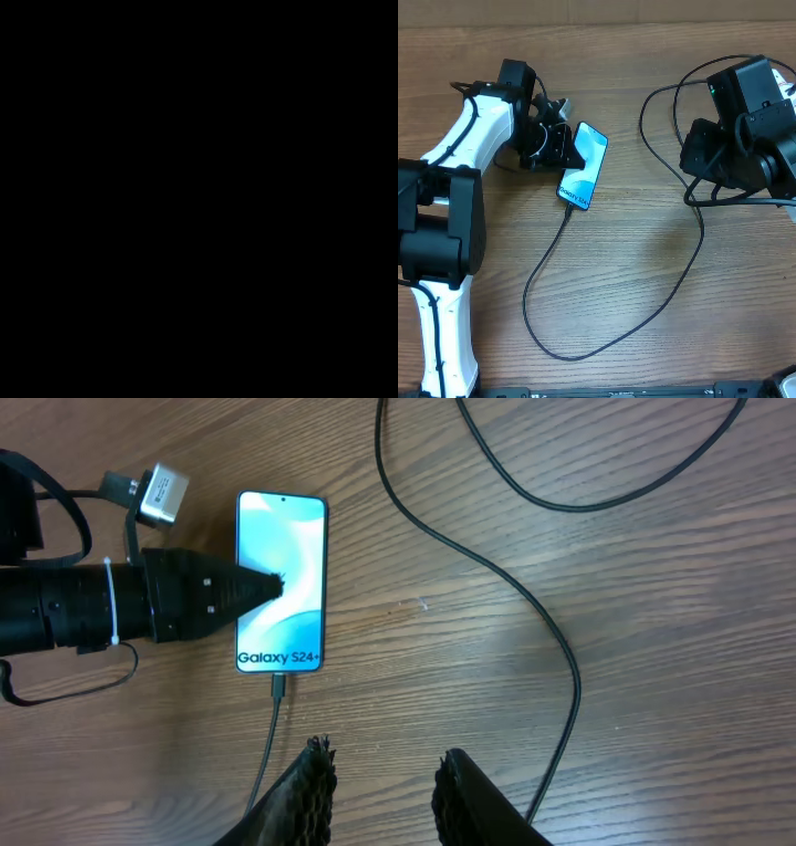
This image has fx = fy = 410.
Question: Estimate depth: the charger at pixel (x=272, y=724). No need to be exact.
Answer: around 40 cm

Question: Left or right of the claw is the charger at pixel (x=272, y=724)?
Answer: left

